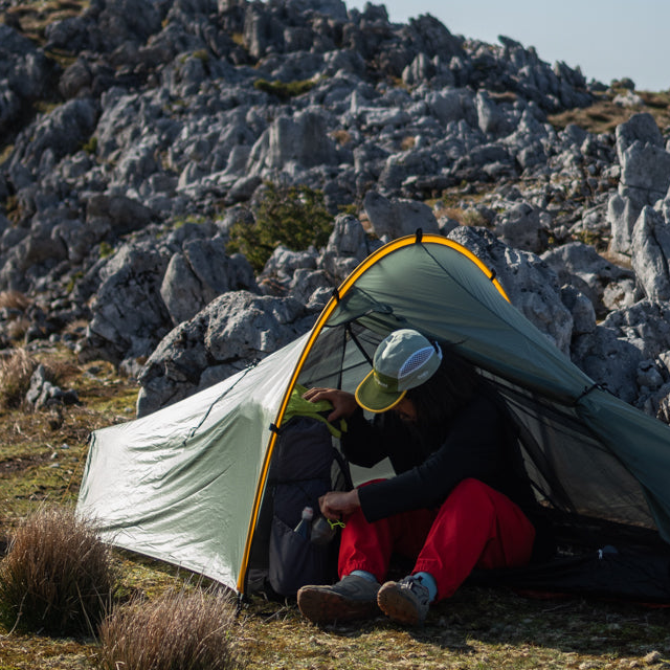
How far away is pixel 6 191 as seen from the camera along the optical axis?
139ft

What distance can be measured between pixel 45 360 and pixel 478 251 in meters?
8.96

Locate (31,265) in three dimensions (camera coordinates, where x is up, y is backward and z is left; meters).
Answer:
(2.01, -29.51, 8.67)

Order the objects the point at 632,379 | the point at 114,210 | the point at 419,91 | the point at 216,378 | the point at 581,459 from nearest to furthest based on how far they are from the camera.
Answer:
the point at 581,459 < the point at 632,379 < the point at 216,378 < the point at 114,210 < the point at 419,91

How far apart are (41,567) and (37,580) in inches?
3.2

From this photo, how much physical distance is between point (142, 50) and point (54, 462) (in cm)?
4547

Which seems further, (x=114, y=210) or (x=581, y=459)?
(x=114, y=210)

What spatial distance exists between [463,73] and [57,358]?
31.0 meters

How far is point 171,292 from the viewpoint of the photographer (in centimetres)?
1715

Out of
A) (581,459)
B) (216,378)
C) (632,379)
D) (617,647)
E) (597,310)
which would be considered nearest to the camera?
(617,647)

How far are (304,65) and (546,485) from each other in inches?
1700

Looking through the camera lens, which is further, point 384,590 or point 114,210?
point 114,210

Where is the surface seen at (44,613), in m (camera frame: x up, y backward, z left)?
(-1.65, -6.19, 1.72)

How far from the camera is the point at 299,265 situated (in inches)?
691

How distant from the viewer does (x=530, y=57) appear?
1982 inches

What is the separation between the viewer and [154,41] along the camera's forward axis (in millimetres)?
53732

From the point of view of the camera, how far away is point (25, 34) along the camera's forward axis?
196ft

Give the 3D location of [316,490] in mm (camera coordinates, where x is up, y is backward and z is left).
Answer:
(-1101, -7252, 126)

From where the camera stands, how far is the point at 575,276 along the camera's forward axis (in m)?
15.1

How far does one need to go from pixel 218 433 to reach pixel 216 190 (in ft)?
81.0

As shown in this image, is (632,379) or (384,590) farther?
(632,379)

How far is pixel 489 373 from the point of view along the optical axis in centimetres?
737

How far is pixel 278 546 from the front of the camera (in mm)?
6926
